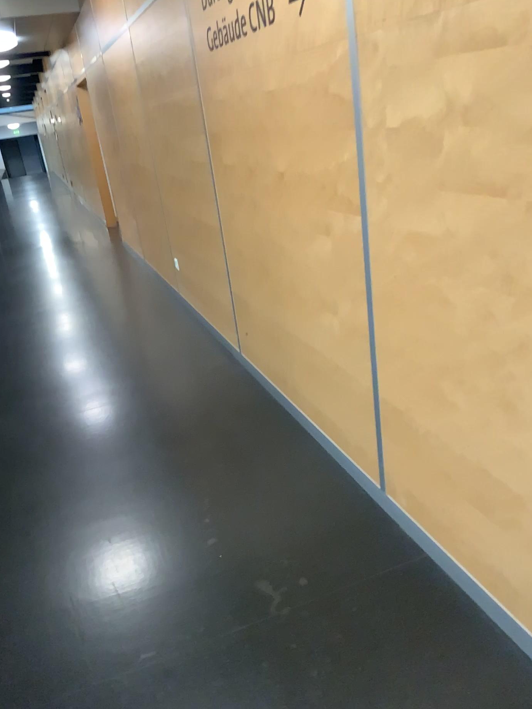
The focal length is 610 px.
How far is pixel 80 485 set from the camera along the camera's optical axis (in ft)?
8.70

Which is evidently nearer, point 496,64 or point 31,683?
point 496,64

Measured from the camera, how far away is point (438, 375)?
5.55 feet

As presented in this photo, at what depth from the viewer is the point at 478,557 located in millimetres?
1720

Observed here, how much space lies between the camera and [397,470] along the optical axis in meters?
2.07

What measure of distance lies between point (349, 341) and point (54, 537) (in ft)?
4.36

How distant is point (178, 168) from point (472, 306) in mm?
2936

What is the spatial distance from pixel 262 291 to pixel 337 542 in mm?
1304

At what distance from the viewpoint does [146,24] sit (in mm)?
3902

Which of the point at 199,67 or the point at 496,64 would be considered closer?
the point at 496,64

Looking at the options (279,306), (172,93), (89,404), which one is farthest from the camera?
(172,93)

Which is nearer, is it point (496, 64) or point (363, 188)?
point (496, 64)

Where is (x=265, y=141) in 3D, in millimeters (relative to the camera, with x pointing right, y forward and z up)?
(-3, 2451, 853)

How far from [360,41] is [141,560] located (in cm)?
178

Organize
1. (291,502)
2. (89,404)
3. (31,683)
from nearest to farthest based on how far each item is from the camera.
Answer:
(31,683) < (291,502) < (89,404)

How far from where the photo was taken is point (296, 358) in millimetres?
2751

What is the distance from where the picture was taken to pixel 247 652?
5.69ft

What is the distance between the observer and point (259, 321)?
3123 mm

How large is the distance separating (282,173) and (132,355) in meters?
2.04

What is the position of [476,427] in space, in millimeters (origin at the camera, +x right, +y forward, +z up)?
(539, 1583, -188)

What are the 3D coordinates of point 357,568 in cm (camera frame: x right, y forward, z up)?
(29, 199, -69)

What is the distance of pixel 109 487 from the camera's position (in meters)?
2.60

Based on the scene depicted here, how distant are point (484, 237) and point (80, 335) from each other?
12.1ft
